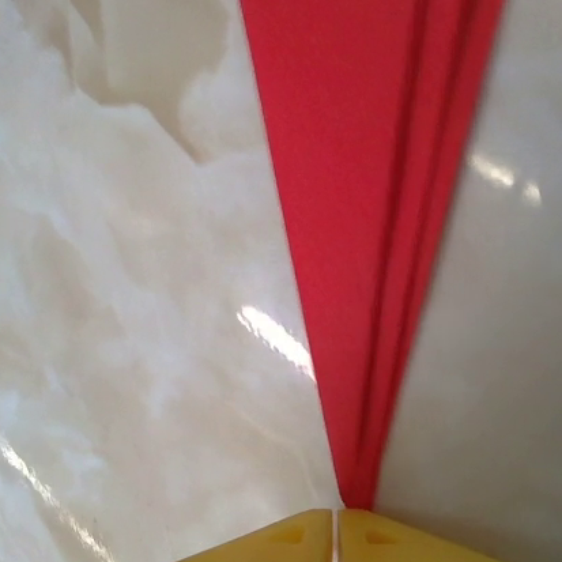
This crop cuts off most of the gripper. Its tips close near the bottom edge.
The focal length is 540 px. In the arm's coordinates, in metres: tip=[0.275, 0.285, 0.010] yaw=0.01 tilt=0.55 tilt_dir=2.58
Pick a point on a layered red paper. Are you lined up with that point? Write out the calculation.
Layered red paper: at (370, 82)
Going straight down, the gripper lands at: (339, 533)
Offset right in the image ≈ 0.007 m
Offset up in the image ≈ 0.072 m
Image right, in the arm's axes = (cos(yaw), sin(yaw)) = (cos(0.01), sin(0.01)) = (1.000, 0.010)
Image up, in the arm's axes = (-sin(yaw), cos(yaw)) = (-0.010, 1.000)
Move = offset right × image right + offset up × image up = 0.007 × (1.000, 0.010) + 0.072 × (-0.010, 1.000) = (0.006, 0.072) m
Goal = tip + move = (0.275, 0.285) + (0.006, 0.072) = (0.281, 0.357) m
Distance to move = √(0.006² + 0.072²) = 0.072 m
Lined up (within 0.02 m)? 0.072 ≥ 0.02, so no
